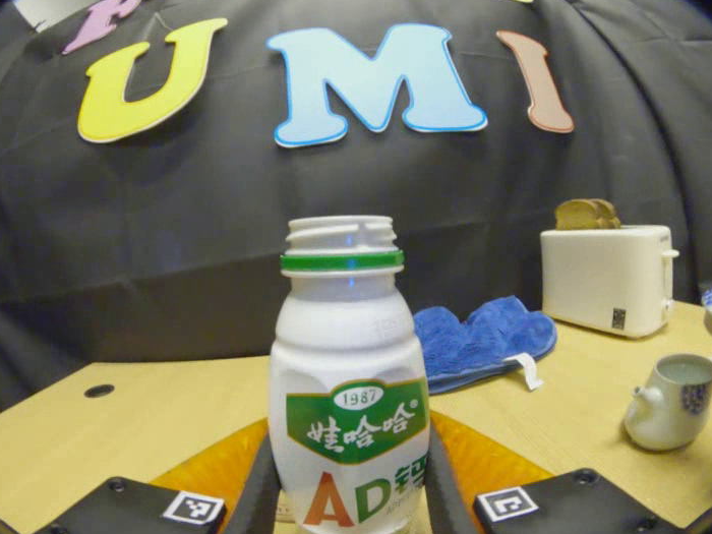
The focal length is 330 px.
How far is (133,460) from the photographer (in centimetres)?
21.1

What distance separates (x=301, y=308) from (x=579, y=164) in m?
0.69

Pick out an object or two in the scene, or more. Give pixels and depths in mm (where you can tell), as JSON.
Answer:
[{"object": "capless white water bottle", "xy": [348, 392]}, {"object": "white teapot", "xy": [671, 401]}, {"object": "wooden table", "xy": [100, 433], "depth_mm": 248}]

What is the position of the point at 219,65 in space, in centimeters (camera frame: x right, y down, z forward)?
(-25.2, -43.6, 46.2)

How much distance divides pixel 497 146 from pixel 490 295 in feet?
1.00

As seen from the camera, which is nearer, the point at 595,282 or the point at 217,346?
the point at 595,282

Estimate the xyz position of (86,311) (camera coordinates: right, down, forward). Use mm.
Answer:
(-548, 99, 490)

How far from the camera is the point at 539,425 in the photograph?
22.0cm

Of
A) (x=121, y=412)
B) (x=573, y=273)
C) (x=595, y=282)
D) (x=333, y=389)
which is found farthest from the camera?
(x=573, y=273)

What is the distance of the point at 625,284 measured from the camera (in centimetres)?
32.1

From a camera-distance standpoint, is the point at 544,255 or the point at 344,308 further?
the point at 544,255

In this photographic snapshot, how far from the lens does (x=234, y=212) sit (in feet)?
1.61

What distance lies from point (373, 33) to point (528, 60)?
341 mm

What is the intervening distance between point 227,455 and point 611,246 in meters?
0.48

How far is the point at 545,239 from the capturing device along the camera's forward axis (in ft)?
1.58

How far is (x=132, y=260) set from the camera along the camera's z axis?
48.8cm

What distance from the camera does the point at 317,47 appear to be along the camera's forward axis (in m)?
0.47

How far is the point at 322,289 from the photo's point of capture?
0.09 m
